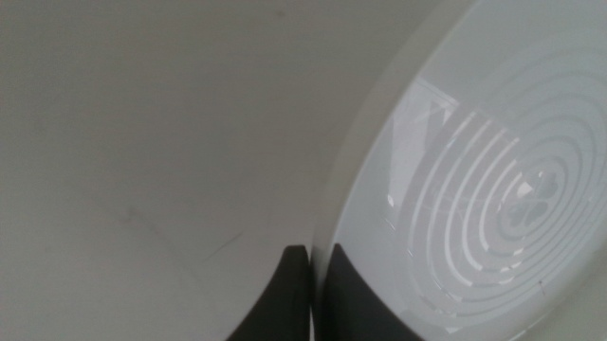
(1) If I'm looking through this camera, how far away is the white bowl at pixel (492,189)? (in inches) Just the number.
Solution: 5.1
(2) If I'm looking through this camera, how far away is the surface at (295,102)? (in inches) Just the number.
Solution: 7.7
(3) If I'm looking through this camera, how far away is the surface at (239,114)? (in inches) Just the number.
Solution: 7.4
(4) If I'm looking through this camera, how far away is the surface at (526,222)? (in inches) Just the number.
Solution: 5.8
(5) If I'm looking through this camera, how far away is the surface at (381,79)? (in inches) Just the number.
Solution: 7.8
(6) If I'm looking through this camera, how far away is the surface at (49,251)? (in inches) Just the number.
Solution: 6.9
